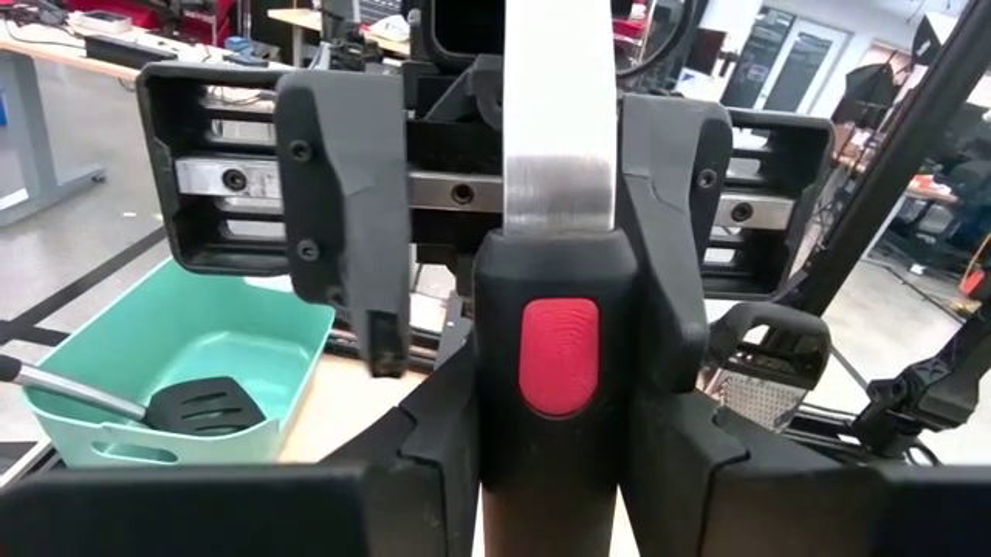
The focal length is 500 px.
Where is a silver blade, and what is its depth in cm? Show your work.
Pixel: (561, 109)
Opposite edges: (504, 115), (617, 115)
Size in the image = 617 - 504 = 113 px
Actual size ≈ 1.7 cm
Depth = focal length * actual size / size in the image = 500 * 1.7 / 113 = 7.5 cm
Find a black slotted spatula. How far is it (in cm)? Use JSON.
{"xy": [202, 406], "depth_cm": 50.6}
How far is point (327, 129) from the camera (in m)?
0.109
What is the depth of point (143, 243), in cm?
220.2
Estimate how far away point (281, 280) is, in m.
0.621
